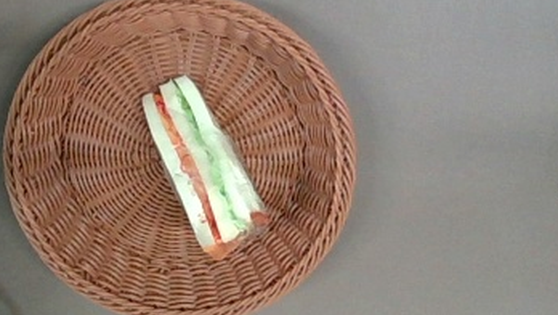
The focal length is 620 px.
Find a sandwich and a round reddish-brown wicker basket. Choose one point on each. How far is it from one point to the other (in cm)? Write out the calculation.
Sandwich: at (204, 169), depth: about 47.5 cm
Round reddish-brown wicker basket: at (68, 220), depth: about 56.3 cm
Gap in the image plane: about 13.5 cm
Depth gap = 56.3 - 47.5 = 8.8 cm
Straight-line distance = sqrt(gap in the image plane^2 + depth gap^2) = sqrt(13.5^2 + 8.8^2) = 16.1 cm
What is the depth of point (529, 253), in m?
0.58
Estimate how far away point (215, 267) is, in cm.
57.0
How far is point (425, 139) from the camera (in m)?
0.56
